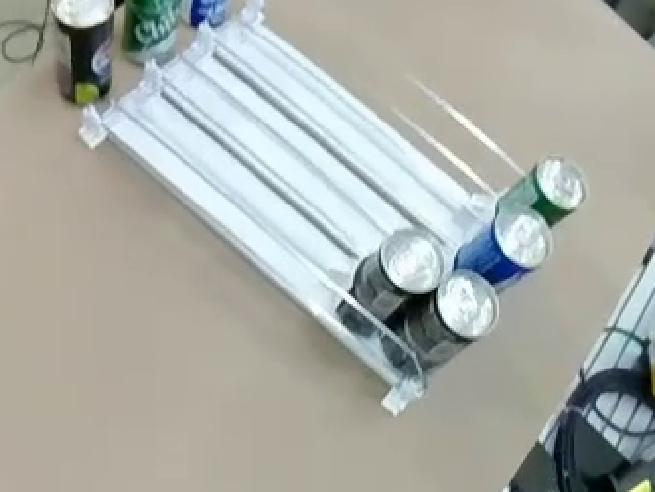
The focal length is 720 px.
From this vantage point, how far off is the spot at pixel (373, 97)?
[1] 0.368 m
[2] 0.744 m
[2] 0.744 m
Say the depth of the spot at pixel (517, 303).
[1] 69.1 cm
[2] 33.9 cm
[1] 69.1 cm
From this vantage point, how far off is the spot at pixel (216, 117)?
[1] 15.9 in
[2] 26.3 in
[2] 26.3 in
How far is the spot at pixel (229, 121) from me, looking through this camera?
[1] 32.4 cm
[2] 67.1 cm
[2] 67.1 cm
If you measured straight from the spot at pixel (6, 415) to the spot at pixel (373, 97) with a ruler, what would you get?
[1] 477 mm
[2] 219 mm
[1] 477 mm
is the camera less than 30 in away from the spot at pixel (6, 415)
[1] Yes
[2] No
[1] Yes
